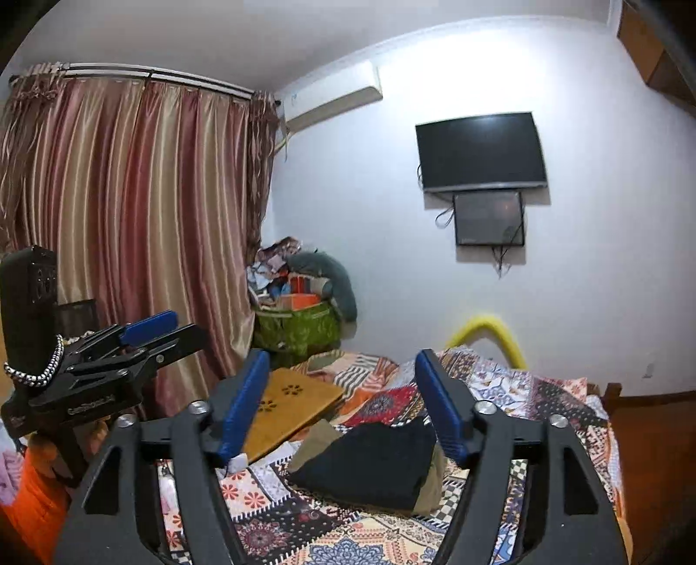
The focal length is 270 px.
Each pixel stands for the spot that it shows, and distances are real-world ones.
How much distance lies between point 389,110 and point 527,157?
37.25 inches

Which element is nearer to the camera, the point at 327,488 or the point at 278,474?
the point at 327,488

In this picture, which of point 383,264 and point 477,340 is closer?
point 477,340

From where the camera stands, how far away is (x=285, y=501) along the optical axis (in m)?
0.390

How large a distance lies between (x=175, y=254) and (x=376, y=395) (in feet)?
4.750

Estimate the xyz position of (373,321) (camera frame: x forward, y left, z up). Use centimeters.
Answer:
(186.0, -22.6, -23.2)

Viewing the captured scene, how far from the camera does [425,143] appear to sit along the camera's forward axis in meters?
1.368

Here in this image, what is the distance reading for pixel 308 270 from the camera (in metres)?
1.871

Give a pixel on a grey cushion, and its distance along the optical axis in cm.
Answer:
(335, 278), 180.8 cm

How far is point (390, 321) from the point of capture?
1779 millimetres

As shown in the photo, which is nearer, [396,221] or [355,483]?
[355,483]

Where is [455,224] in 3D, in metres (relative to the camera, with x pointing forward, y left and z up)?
(1.365, -0.637, 0.358)

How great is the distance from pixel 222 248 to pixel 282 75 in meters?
1.586

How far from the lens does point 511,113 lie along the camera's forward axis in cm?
101.4

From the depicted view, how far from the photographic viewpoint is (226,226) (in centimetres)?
178.4

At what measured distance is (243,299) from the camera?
6.071 feet

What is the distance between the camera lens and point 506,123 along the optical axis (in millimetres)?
1052

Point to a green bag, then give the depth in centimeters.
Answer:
(300, 325), 165.8 centimeters

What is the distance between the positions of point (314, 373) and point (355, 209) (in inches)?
45.55
